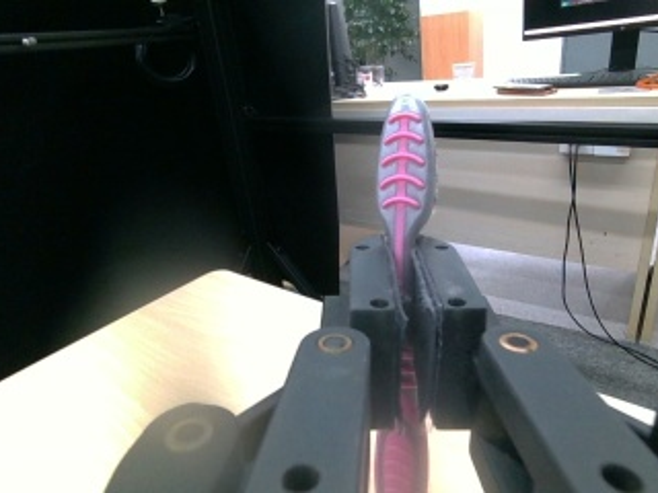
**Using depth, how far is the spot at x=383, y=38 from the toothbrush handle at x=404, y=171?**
4.75 m

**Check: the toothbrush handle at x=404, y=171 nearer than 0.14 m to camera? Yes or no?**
Yes

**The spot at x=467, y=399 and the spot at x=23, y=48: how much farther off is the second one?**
1.05 m

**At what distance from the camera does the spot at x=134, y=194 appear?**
1.42 m

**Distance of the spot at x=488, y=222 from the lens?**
1.49 m

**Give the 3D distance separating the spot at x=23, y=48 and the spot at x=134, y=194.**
0.46 m

